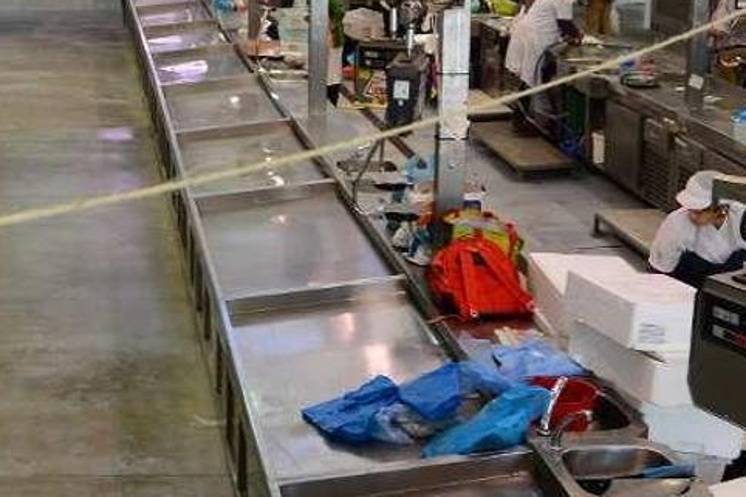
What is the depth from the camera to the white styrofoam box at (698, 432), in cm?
454.3
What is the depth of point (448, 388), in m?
4.76
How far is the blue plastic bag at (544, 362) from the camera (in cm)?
494.1
